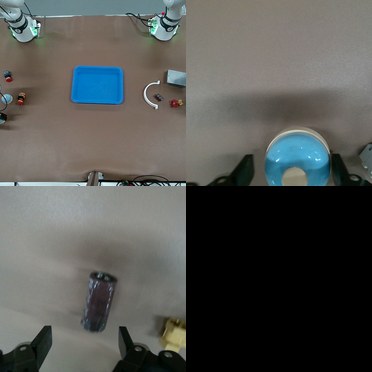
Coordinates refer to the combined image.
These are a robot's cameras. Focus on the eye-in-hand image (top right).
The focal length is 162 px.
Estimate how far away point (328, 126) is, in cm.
15.8
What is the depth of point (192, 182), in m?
0.106
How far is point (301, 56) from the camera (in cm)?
15.5
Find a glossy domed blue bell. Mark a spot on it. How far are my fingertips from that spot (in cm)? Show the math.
Where the fingertips would meet: pixel (292, 159), depth ~ 16.4 cm
Glossy domed blue bell: pixel (297, 166), depth ~ 12.7 cm
Forward = object depth - fingertip depth = 12.7 - 16.4 = -3.7 cm
Right of the fingertips ~ 0.7 cm
Down from the fingertips ~ -0.8 cm
Distance = sqrt(forward**2 + right**2 + down**2) = sqrt((-3.7)**2 + 0.7**2 + (-0.8)**2) = 3.8 cm
